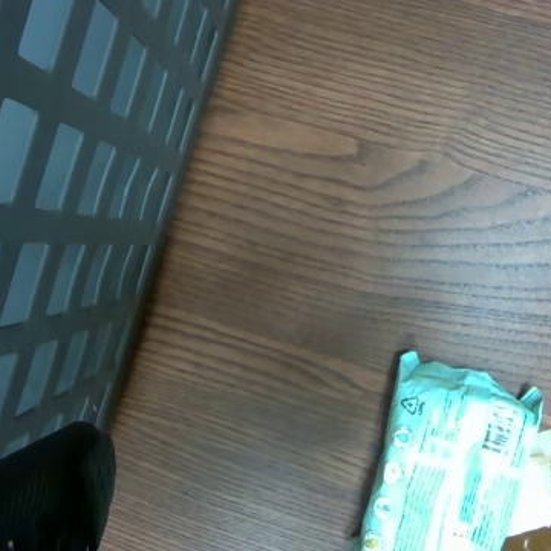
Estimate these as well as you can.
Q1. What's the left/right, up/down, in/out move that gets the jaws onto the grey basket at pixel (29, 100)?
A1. 8 centimetres left; 6 centimetres up; 7 centimetres forward

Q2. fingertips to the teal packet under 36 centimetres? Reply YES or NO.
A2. YES

